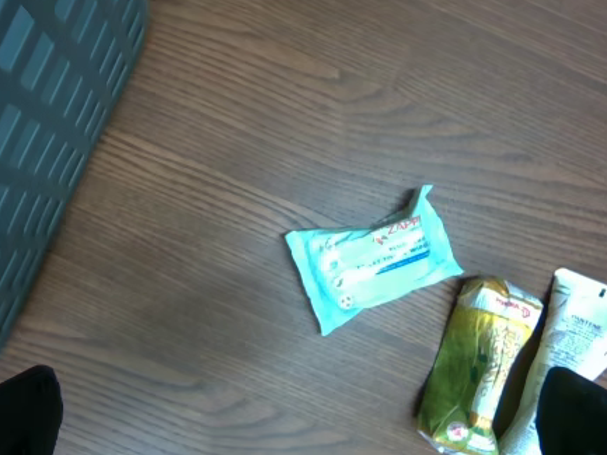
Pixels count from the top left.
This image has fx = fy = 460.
Q1. More than 20 centimetres between the camera and point <325, 46>? Return a boolean.
A1. True

Q2. Estimate how far point <325, 46> lies from point <152, 67> in the physical scene. Use cm. Digits only.
A2. 14.6

Q3. In this picture, how far from the camera is point <553, 419>? Use cm. Digits only.
A3. 8.5

Q4. Need depth of point <152, 67> from the camera. Use cm. Digits only.
A4. 37.1

Q5. depth of point <393, 214>
Use cm. Digits only.
A5. 38.7

Q6. I want to know how far point <453, 354> is from the camera. Use cm. Digits only.
A6. 36.6

Q7. What's the camera's distance to point <132, 192>? Use cm. Digits only.
A7. 36.3

